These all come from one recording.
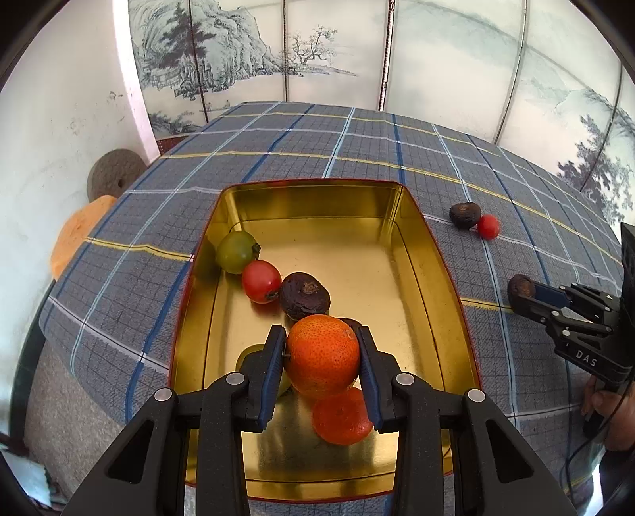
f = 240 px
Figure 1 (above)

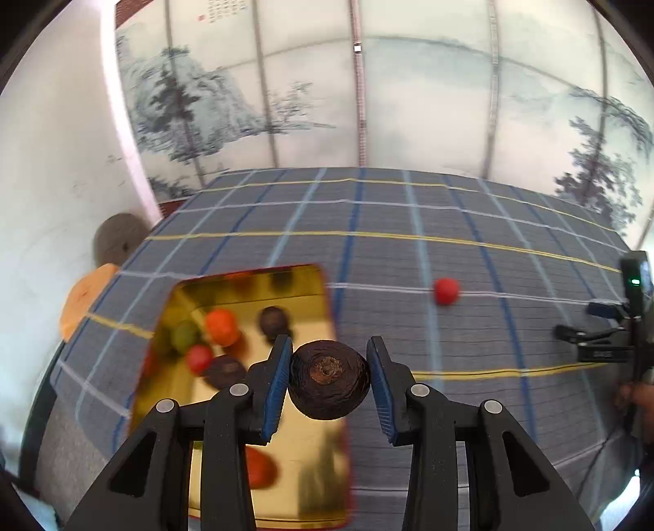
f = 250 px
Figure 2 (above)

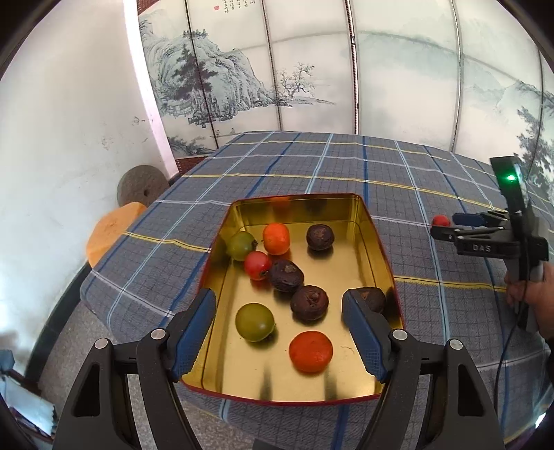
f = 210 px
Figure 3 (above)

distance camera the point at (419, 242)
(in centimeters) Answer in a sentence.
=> The depth is 25.0 centimeters.
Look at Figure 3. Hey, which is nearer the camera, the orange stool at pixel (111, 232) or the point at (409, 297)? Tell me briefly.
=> Looks like the point at (409, 297).
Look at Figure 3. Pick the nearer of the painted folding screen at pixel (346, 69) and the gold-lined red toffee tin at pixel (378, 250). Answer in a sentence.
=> The nearer one is the gold-lined red toffee tin.
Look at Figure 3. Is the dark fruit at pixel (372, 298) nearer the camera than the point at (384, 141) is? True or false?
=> true
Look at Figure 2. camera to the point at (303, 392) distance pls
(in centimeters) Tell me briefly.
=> Around 9.7 centimeters.
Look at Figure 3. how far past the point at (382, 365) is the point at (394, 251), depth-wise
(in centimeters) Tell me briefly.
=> Roughly 18.6 centimeters farther from the camera.
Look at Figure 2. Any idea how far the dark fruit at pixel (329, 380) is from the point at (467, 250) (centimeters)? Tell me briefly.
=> Approximately 32.2 centimeters.
